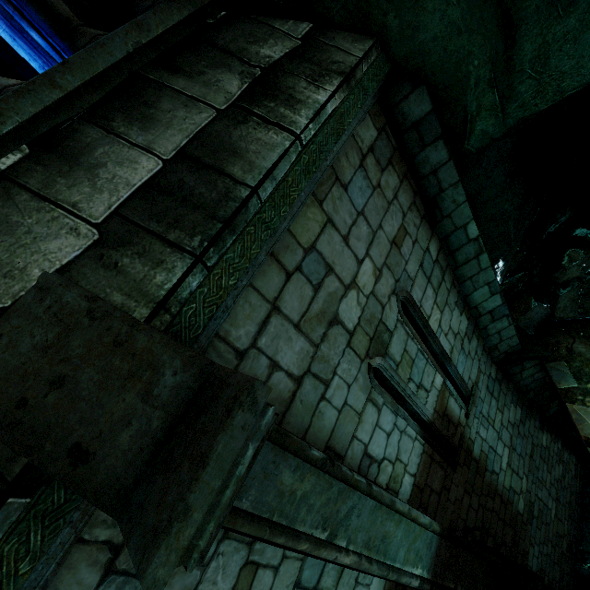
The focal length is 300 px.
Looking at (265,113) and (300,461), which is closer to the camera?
(300,461)

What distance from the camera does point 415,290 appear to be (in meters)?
3.92

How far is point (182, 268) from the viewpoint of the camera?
1655mm

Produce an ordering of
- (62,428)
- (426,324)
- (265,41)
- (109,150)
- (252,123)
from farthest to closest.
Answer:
(426,324), (265,41), (252,123), (109,150), (62,428)

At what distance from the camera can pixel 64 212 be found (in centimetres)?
170

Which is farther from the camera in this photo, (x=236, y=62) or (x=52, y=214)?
(x=236, y=62)

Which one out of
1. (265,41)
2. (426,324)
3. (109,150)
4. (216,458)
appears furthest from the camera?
(426,324)

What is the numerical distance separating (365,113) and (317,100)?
93 cm

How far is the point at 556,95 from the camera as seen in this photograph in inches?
132

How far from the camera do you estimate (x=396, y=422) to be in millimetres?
3607

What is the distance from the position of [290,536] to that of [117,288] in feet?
5.60

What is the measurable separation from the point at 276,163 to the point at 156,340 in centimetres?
207

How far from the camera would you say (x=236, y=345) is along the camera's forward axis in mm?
2123

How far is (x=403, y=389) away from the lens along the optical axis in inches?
147

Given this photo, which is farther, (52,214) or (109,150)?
(109,150)

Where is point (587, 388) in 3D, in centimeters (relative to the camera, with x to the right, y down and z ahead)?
(1099, 351, 1108)

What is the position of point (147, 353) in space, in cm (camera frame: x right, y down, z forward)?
(-72, 29, 144)

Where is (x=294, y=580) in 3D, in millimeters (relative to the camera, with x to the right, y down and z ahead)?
(-4, 2422, 2504)

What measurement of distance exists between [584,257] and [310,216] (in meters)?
13.5

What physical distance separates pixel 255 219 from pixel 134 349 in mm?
1086

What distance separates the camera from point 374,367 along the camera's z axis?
3441 millimetres

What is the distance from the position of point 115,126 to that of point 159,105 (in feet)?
1.14

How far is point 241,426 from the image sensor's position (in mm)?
1133
